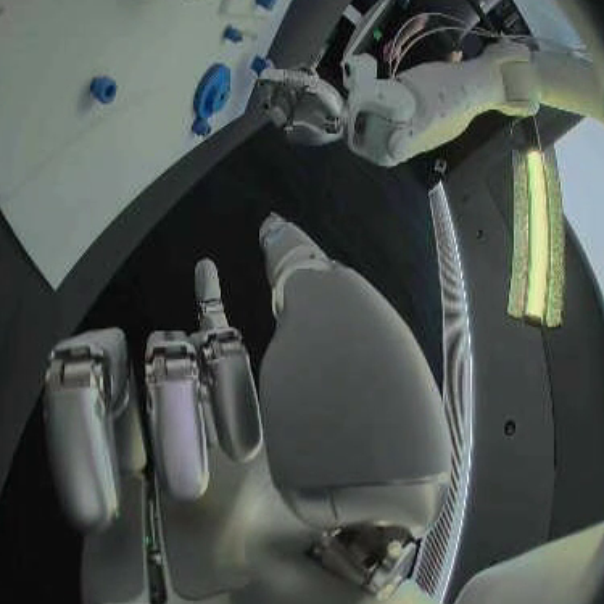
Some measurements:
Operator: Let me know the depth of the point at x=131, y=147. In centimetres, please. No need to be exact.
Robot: That's 14 cm.
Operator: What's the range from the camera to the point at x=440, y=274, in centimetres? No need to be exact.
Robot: Looks like 165 cm.
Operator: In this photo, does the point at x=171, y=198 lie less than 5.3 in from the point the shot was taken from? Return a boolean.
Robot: false
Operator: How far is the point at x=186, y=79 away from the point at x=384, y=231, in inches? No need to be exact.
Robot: Close to 52 in.
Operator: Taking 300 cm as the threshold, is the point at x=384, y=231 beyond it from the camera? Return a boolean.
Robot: false
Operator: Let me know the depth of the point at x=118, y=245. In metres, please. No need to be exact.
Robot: That's 0.22 m.
